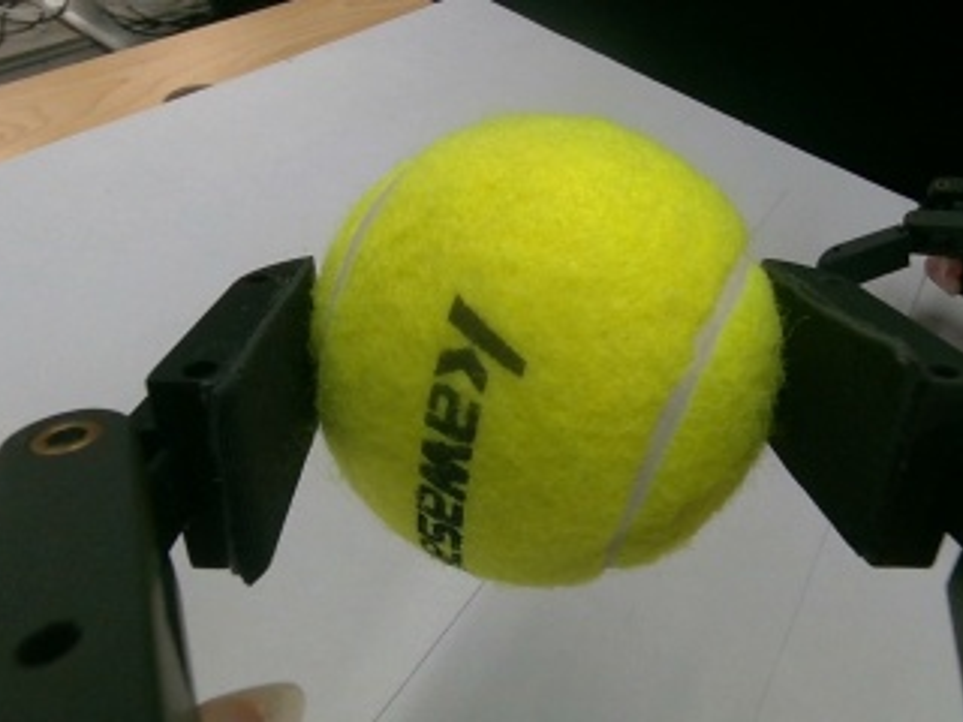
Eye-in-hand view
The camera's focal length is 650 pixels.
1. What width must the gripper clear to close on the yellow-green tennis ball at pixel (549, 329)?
6.4 cm
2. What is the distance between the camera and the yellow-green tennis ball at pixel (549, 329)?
7.6 cm
